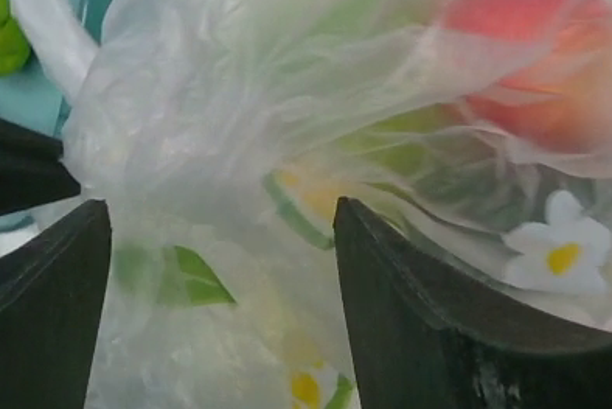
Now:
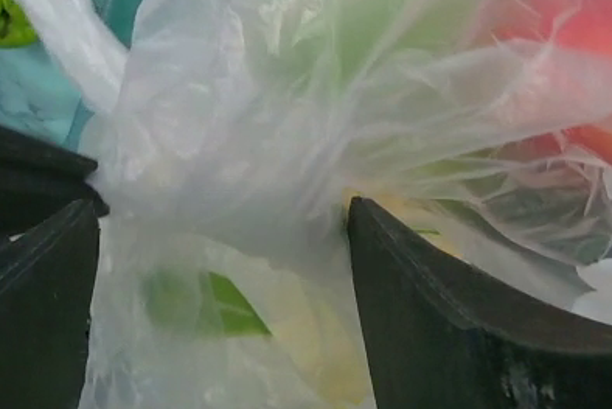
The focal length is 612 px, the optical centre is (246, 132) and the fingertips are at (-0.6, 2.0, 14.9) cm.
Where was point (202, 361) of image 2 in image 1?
[169, 325]
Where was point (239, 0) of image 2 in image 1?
out of view
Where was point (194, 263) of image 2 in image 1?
[162, 236]
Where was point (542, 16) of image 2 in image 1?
[433, 3]
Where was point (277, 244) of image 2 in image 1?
[214, 212]
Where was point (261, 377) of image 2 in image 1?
[226, 341]
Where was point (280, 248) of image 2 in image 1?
[218, 215]
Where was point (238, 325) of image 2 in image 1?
[205, 295]
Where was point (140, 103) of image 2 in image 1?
[100, 88]
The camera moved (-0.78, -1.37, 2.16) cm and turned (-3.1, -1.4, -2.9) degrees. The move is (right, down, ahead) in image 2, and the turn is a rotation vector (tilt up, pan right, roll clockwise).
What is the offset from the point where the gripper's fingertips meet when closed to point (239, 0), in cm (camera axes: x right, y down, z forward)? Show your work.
Match in image 1: out of view, so can't triangulate
Estimated depth ~ 14.9 cm
Right of the camera = (x - centre x) * depth / focal length = (239 - 246) * 14.9 / 612 = -0.2 cm
Down from the camera = (y - centre y) * depth / focal length = (0 - 132) * 14.9 / 612 = -3.2 cm
Offset = (right, down, depth) - fingertips = (-0.2, -3.2, 14.9) - (-0.6, 2.0, 14.9) = (0.4, -5.2, 0.0) cm
Between the fingers? no
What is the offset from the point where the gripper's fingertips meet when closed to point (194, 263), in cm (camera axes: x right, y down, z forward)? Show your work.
Match in image 1: (162, 236)
Lens distortion: small
With the camera's turn undone = (162, 236) rotated by (3.1, 1.4, 2.9) degrees = (173, 198)
Shift in y = 198 - 263 = -65 px
Pixels from centre = 198 - 132 = 66 px
Depth = (focal length * move down - pixels from centre * move ahead) / shift = (612 * (-1.37) - 66 * 2.16) / (-65) = (-838.44 - 142.56) / (-65) = -981 / (-65) = 15.1 cm
Right of the camera = (x - centre x) * depth / focal length = (194 - 246) * 15.1 / 612 = -1.3 cm
Down from the camera = (y - centre y) * depth / focal length = (263 - 132) * 15.1 / 612 = 3.2 cm
Offset = (right, down, depth) - fingertips = (-1.3, 3.2, 15.1) - (-0.6, 2.0, 14.9) = (-0.7, 1.2, 0.2) cm
Between the fingers? yes
